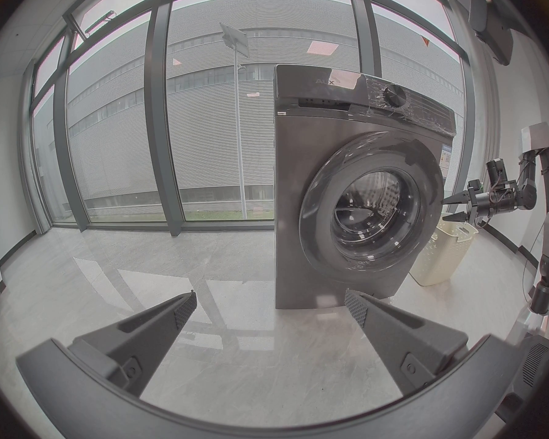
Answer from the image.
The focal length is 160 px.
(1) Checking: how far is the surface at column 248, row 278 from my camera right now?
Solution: 81.8cm
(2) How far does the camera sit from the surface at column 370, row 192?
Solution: 44.7cm
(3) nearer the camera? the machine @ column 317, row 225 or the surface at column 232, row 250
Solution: the machine @ column 317, row 225
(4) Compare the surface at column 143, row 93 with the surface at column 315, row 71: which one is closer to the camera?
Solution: the surface at column 315, row 71
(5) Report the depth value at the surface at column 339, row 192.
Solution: 38.9cm
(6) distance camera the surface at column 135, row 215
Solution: 122.2cm
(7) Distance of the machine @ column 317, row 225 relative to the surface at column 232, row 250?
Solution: 76.5cm
